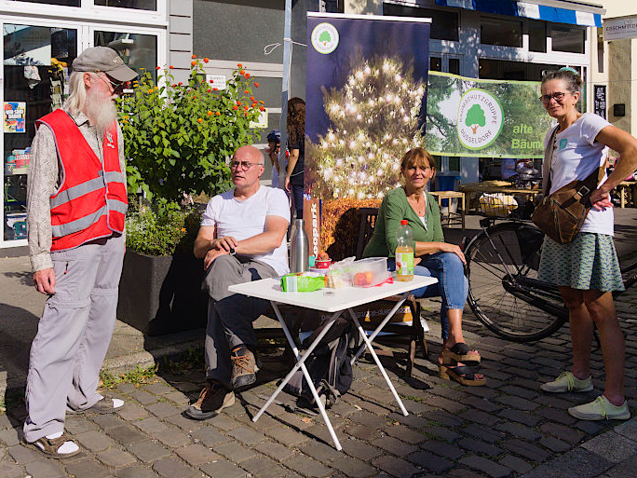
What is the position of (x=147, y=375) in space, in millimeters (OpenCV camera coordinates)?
(-1124, 900, 4764)

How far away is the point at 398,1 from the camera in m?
12.2

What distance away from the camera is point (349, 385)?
4399 millimetres

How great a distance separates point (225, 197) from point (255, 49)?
5.51m

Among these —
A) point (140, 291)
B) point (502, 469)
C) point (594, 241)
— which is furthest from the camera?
point (140, 291)

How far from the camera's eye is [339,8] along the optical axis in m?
10.7

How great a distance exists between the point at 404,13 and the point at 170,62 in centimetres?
515

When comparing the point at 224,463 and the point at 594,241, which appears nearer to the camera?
the point at 224,463

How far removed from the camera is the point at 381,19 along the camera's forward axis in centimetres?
583

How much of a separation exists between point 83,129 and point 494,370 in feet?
10.1

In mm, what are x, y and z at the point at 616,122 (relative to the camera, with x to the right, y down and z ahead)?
(8166, -3195, 19901)

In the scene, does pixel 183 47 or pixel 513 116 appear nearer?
pixel 513 116

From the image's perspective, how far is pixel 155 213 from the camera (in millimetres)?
5955

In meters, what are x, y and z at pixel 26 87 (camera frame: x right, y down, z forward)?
(-3.30, -1.72, 8.19)

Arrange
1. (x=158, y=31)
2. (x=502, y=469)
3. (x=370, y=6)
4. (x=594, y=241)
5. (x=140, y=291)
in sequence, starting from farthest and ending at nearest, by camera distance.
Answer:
1. (x=370, y=6)
2. (x=158, y=31)
3. (x=140, y=291)
4. (x=594, y=241)
5. (x=502, y=469)

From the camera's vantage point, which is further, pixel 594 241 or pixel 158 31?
pixel 158 31

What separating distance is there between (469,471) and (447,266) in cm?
175

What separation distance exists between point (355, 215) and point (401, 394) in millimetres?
1799

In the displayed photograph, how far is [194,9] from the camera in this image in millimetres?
9279

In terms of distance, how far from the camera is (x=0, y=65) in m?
7.99

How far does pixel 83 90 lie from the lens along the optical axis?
3.82 m

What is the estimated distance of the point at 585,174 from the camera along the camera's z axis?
4.21m

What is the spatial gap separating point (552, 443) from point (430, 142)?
371cm
